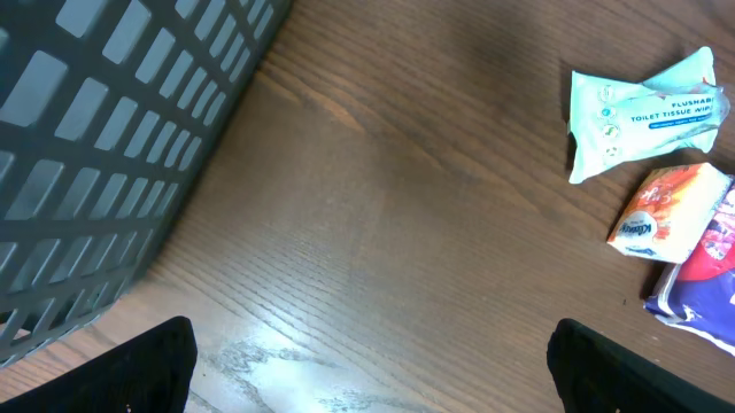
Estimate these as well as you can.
Can you estimate how long the orange-and-white packet is, in cm? Leave out the unit.
=> 7.5
What's the camera depth reading for the grey basket, in cm? Leave out the unit.
=> 16.3
What's the range from the camera to the orange-and-white packet, in cm? Leave out the unit.
=> 26.6
What is the true 3D distance from the orange-and-white packet at x=670, y=211 to the grey basket at x=126, y=72, in cm? Leave out the unit.
=> 34.6
